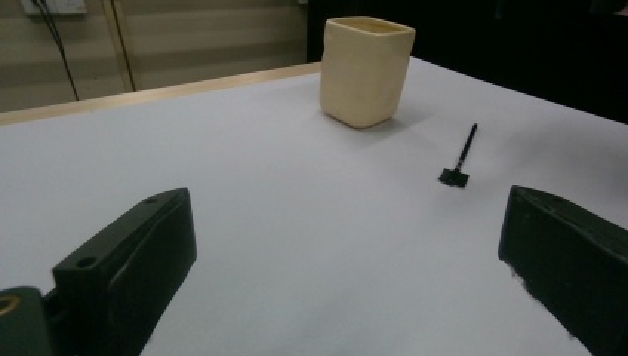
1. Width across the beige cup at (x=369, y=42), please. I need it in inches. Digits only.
3.9
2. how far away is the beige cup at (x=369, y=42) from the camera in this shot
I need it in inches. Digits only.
12.8
